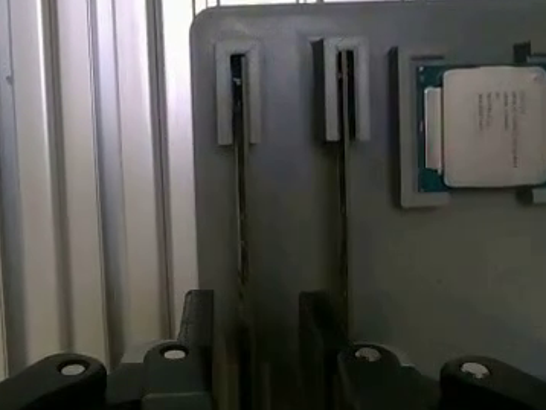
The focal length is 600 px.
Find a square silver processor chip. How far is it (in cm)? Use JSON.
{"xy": [493, 104], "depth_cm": 20.9}
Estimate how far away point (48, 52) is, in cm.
23.3
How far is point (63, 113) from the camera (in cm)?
23.4
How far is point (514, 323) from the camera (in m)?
0.23
